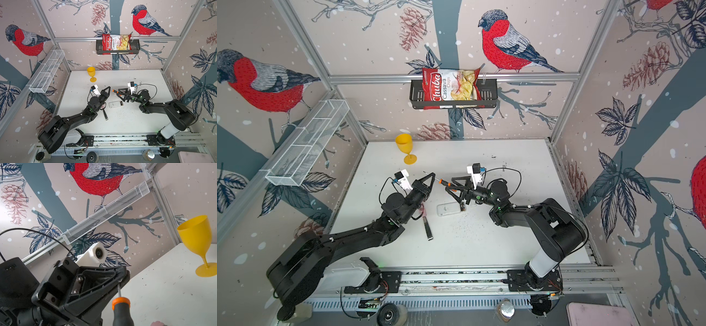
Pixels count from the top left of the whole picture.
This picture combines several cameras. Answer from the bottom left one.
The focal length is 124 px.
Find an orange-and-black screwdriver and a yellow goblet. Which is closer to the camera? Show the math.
Orange-and-black screwdriver: pixel (122, 325), depth ≈ 10.1 cm
Yellow goblet: pixel (198, 237), depth ≈ 35.0 cm
Depths: 10.1 < 35.0
Closer to the camera: orange-and-black screwdriver
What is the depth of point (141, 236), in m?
0.722
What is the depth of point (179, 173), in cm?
53.9
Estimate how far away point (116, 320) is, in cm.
10.7
